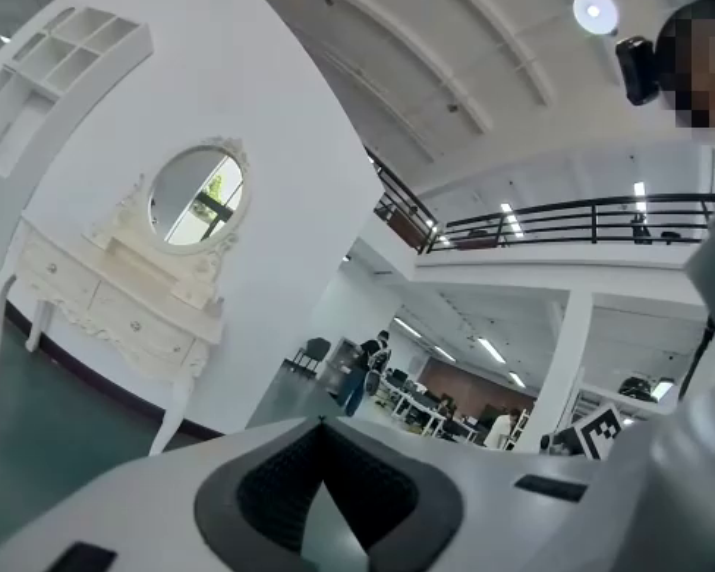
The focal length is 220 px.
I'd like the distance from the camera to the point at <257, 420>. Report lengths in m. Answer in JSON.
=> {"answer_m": 1.877}
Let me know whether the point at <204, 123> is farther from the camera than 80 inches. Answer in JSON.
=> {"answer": false}
